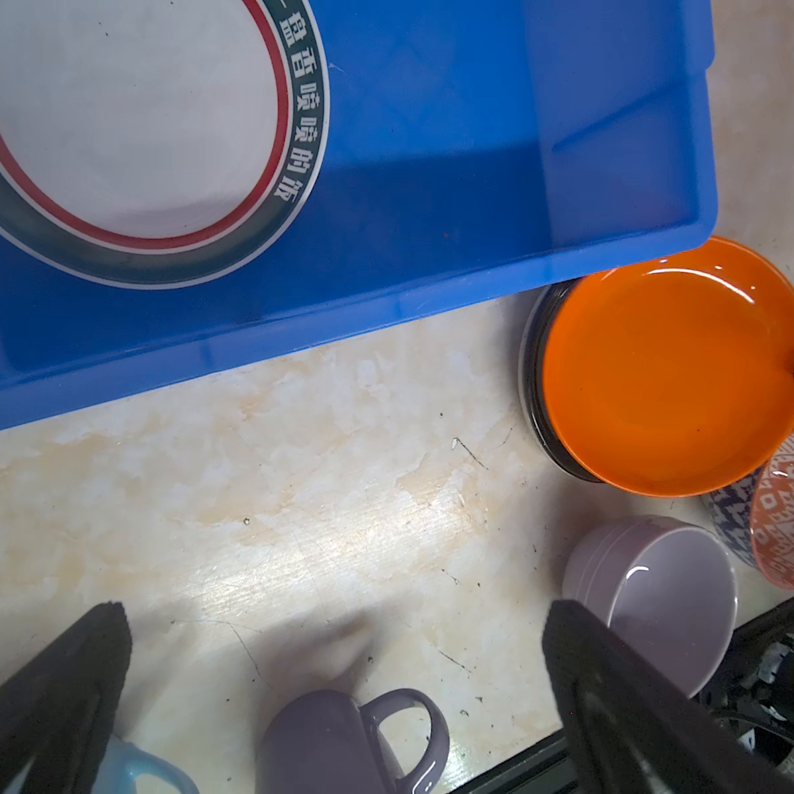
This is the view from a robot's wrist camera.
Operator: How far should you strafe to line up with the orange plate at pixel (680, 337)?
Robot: Roughly 23.2 cm to the right.
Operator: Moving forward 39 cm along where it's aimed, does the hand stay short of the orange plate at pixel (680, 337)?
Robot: no
